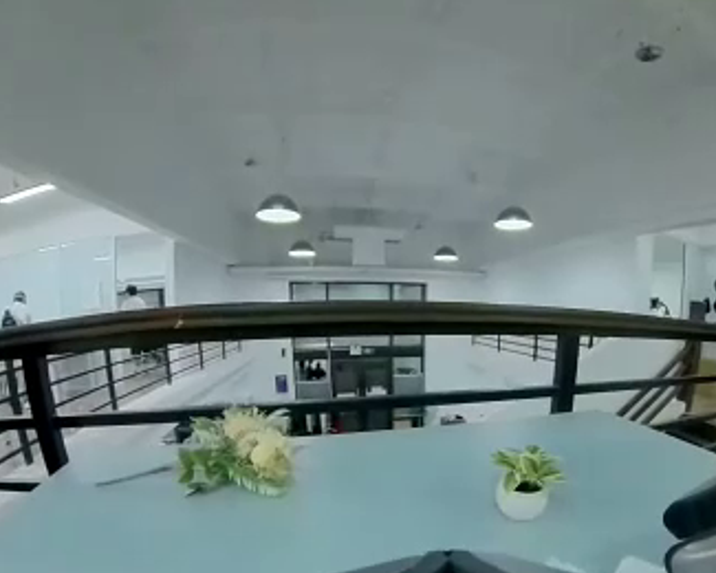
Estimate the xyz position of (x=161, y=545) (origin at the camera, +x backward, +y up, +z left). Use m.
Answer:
(-0.282, -0.258, 0.234)

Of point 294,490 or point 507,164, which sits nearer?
point 294,490

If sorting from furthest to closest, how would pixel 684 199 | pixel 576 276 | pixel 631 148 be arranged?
pixel 576 276 > pixel 631 148 > pixel 684 199

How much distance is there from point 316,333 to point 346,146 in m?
4.293

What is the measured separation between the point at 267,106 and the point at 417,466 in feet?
13.754

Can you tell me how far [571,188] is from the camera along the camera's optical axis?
4184 mm

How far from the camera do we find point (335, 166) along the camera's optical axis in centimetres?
503.4

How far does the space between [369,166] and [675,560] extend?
17.307 ft

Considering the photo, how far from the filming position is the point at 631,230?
3.490 metres

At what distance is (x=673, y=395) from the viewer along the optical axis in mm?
2432

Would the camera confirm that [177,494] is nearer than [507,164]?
Yes

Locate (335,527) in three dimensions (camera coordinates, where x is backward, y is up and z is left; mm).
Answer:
(-309, -261, 37)

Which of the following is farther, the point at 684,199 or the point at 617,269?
the point at 617,269

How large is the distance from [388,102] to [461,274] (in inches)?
160.75

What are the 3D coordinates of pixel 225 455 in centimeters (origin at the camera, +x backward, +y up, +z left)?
(-42.9, -22.4, 19.7)

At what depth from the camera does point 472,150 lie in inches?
171.61

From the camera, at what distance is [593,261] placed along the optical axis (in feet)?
13.553

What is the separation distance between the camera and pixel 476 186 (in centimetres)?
516.4

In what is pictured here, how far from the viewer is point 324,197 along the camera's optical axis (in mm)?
5861

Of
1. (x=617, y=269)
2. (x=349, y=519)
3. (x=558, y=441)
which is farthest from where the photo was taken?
(x=617, y=269)

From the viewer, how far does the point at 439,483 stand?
38.9 centimetres

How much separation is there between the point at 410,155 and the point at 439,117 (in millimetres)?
853

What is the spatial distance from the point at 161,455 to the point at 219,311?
30.6 centimetres
